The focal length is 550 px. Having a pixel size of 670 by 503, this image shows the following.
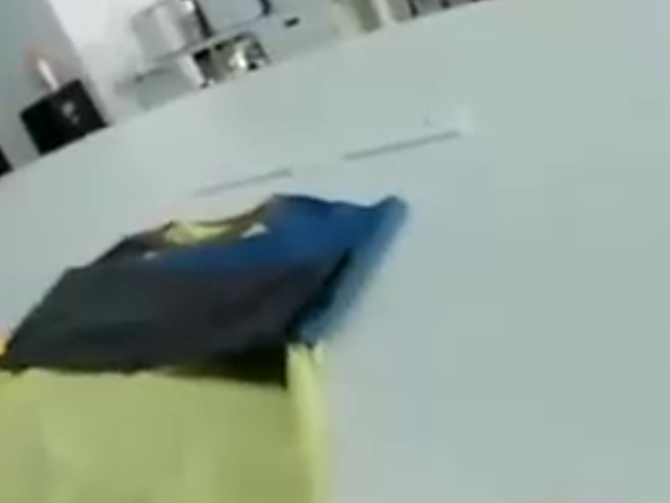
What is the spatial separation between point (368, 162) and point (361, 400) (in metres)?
0.281

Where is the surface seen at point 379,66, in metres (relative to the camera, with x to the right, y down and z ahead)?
(0.075, -0.272, 0.786)

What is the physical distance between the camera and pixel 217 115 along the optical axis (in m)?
0.916

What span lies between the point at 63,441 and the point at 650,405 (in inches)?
12.30

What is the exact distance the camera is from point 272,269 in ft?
1.236

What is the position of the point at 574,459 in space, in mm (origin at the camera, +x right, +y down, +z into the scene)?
(97, 77, 187)

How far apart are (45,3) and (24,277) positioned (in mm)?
2557

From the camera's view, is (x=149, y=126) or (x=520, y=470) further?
(x=149, y=126)

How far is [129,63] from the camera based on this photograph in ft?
9.551

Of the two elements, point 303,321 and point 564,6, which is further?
point 564,6

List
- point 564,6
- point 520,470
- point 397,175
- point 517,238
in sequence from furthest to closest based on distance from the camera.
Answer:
point 564,6
point 397,175
point 517,238
point 520,470

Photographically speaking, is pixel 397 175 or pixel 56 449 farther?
pixel 397 175

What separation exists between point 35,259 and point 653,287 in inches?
26.18

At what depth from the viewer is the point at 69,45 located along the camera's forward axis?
255.5 centimetres

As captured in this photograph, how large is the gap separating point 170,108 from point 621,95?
3.331 ft

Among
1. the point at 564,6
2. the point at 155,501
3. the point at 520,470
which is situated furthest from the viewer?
the point at 564,6

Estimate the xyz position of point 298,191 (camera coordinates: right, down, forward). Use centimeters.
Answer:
(-3.2, -5.4, 49.5)

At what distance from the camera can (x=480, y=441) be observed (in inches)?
8.35

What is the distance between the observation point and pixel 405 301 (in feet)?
1.014

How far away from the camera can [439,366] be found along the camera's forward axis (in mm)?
257

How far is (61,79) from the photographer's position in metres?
2.668

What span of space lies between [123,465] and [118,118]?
287.0 cm

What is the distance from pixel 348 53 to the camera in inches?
37.45
